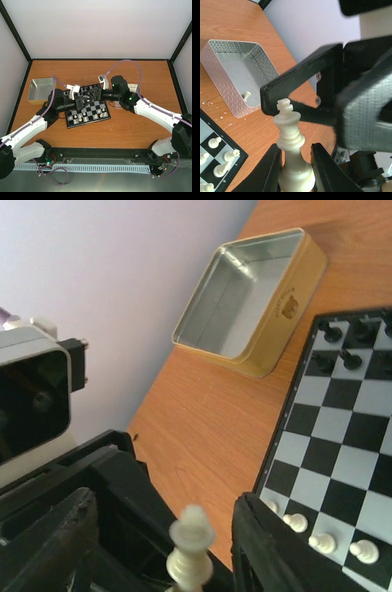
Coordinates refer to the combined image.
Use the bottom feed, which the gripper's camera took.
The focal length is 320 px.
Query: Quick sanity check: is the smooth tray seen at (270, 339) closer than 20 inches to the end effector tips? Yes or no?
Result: yes
